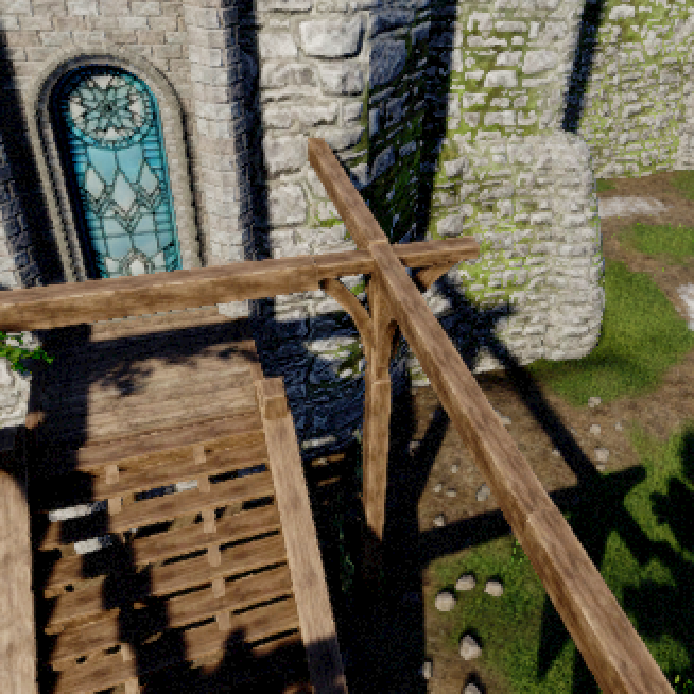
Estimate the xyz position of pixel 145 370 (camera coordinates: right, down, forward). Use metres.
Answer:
(-2.79, 0.28, 10.47)

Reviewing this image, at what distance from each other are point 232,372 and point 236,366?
0.51 feet

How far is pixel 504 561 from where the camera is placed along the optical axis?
12554mm

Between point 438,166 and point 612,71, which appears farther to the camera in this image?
point 612,71

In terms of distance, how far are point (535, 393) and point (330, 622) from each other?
31.0 feet

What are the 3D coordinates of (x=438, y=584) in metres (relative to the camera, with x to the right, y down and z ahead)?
(1.67, 4.10, 12.18)

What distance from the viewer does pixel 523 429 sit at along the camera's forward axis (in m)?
15.1

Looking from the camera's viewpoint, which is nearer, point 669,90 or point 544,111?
point 544,111

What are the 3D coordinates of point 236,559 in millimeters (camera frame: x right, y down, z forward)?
(-1241, 2512, 8818)

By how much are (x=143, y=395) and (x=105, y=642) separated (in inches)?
122

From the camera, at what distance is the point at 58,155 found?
9.76 metres

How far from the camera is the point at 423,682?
35.3 ft

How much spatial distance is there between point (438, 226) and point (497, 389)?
4.48 meters

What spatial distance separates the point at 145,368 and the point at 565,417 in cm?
947

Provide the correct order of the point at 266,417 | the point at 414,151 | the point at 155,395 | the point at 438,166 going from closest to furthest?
1. the point at 266,417
2. the point at 155,395
3. the point at 414,151
4. the point at 438,166

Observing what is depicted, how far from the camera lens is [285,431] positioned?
9209 millimetres

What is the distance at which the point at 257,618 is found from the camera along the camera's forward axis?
28.2ft

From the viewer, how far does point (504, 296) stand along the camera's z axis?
16622 mm

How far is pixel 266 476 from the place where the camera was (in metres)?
9.22

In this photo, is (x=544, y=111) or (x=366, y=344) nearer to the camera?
(x=366, y=344)

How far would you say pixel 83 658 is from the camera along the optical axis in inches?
442

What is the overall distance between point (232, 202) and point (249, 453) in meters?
3.61

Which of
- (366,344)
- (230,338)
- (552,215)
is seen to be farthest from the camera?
(552,215)
